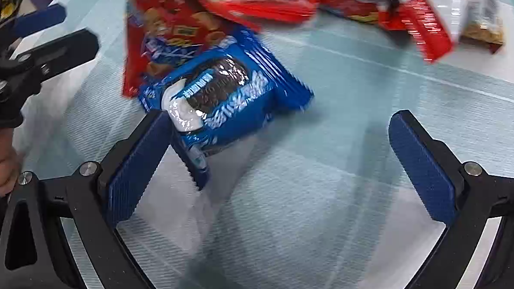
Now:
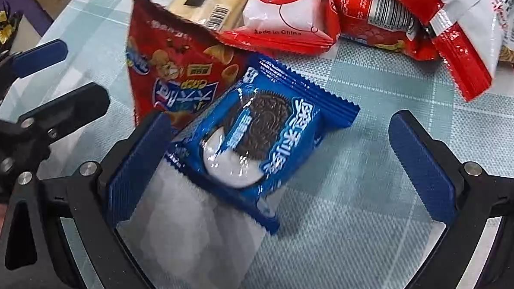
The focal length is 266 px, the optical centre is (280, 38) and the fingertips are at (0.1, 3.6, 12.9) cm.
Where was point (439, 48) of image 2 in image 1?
[405, 16]
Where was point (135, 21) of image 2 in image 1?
out of view
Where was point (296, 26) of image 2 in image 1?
out of view
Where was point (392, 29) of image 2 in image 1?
[365, 0]
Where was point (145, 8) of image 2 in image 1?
out of view
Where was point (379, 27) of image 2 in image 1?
out of view
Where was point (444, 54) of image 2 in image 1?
[409, 22]
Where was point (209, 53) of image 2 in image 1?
[197, 18]
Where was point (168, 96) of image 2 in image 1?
[155, 49]
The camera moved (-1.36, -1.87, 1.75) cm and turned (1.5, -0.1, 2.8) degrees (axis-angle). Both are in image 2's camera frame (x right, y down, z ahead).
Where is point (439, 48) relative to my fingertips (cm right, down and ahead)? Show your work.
Same point in image 1: (405, 16)
Lens distortion: too large to triangulate
Estimated depth ≈ 12.4 cm
Right of the camera ≈ 8.6 cm
Down from the camera ≈ 0.5 cm
Offset = (right, down, depth) − fingertips = (8.6, 0.5, 12.4) − (0.1, 3.6, 12.9) = (8.5, -3.1, -0.5) cm
Between the fingers? no
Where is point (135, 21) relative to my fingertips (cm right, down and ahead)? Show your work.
Same point in image 1: out of view, so can't triangulate
Estimated depth ≈ 12.6 cm
Right of the camera ≈ -7.7 cm
Down from the camera ≈ -0.9 cm
Offset = (right, down, depth) − fingertips = (-7.7, -0.9, 12.6) − (0.1, 3.6, 12.9) = (-7.8, -4.5, -0.3) cm
Between the fingers? no
